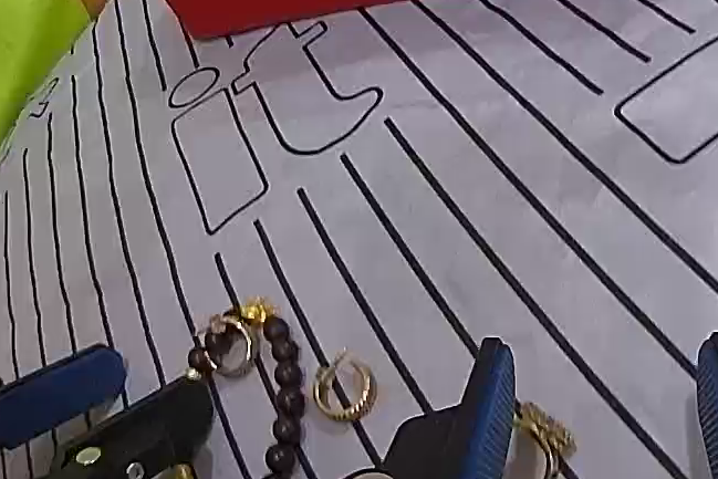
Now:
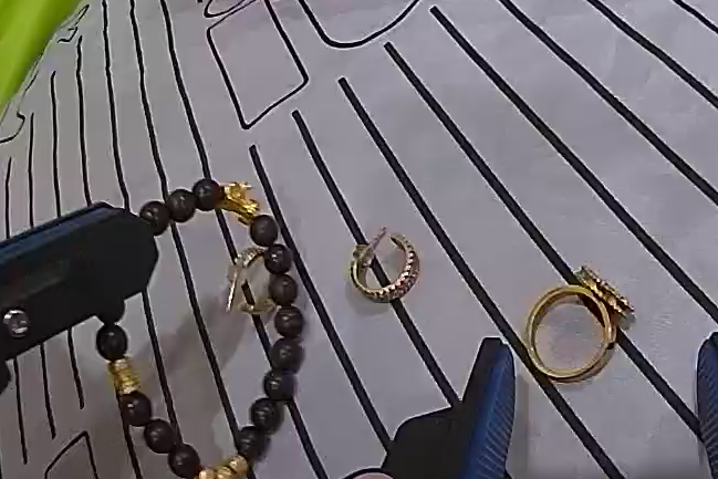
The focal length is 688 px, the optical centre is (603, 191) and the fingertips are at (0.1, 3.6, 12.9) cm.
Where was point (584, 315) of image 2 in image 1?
[530, 446]
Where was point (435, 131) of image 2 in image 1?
[388, 251]
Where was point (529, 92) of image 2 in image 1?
[477, 215]
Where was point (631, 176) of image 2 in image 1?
[574, 305]
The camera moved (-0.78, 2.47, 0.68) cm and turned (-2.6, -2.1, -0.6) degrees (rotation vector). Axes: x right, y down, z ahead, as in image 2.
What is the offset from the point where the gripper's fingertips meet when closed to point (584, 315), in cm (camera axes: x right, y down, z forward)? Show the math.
In image 1: (530, 446)
Lens distortion: too large to triangulate
Depth by eye ≈ 14.7 cm
Right of the camera = (x - centre x) · depth / focal length = (584 - 603) · 14.7 / 688 = -0.4 cm
Down from the camera = (y - centre y) · depth / focal length = (315 - 191) · 14.7 / 688 = 2.6 cm
Offset = (right, down, depth) - fingertips = (-0.4, 2.6, 14.7) - (0.1, 3.6, 12.9) = (-0.5, -1.0, 1.8) cm
Between the fingers? no
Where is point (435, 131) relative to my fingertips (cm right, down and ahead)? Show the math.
In image 1: (388, 251)
Lens distortion: small
With the camera's turn undone = (388, 251) rotated by (2.6, 2.1, 0.6) degrees = (416, 217)
Parallax in y = 217 - 131 = 86 px
Pixels from centre = 217 - 191 = 26 px
Depth = (focal length · move down - pixels from centre · move ahead) / parallax = (688 · 2.47 - 26 · 0.68) / 86 = (1699.36 - 17.68) / 86 = 1681.68 / 86 = 19.6 cm
Right of the camera ≈ -4.9 cm
Down from the camera ≈ -1.8 cm
Offset = (right, down, depth) - fingertips = (-4.9, -1.8, 19.6) - (0.1, 3.6, 12.9) = (-5.0, -5.4, 6.7) cm
Between the fingers? no
